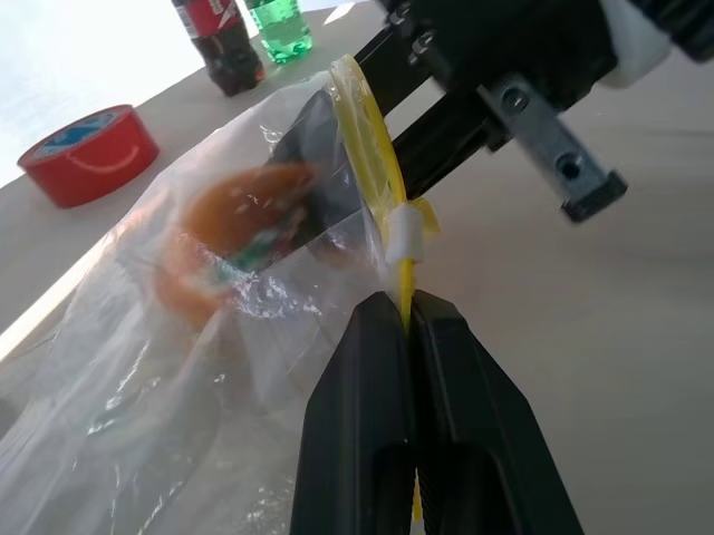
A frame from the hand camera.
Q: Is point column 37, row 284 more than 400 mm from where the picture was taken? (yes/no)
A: no
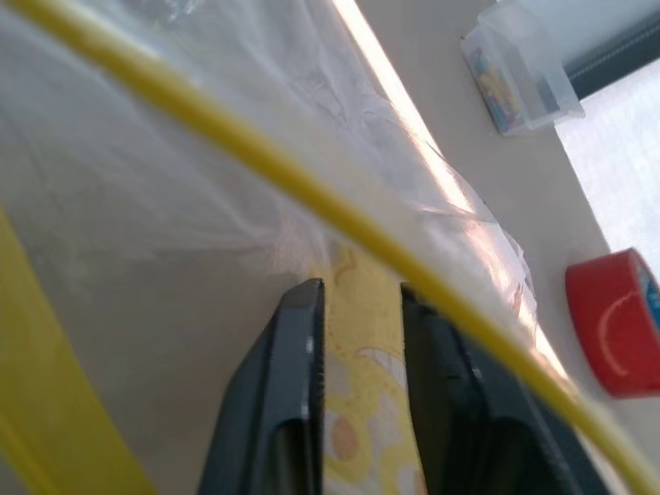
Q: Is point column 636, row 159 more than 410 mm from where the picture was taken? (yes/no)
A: yes
